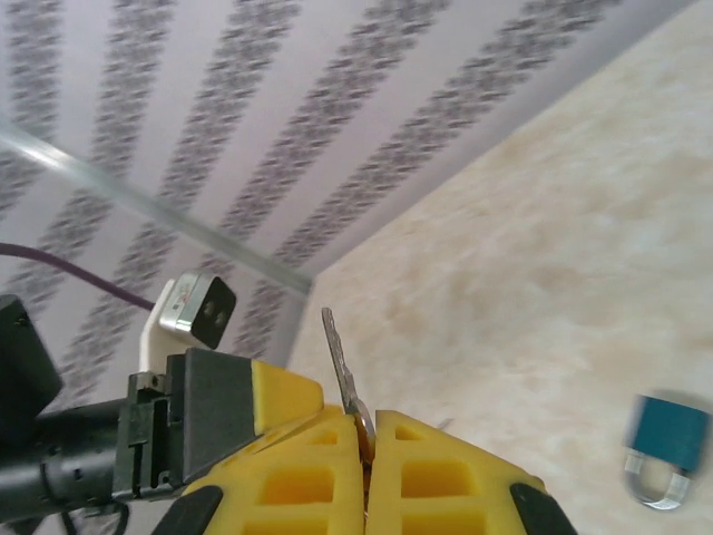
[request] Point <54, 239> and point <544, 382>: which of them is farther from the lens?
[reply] point <54, 239>
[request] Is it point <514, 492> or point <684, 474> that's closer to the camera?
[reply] point <514, 492>
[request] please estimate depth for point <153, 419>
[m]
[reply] ~0.204 m
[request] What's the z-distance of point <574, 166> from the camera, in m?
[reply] ~0.448 m
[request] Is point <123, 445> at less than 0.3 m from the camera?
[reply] yes
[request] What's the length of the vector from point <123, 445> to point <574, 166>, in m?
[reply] ~0.455 m
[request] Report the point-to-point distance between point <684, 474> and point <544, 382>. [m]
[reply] ~0.118 m
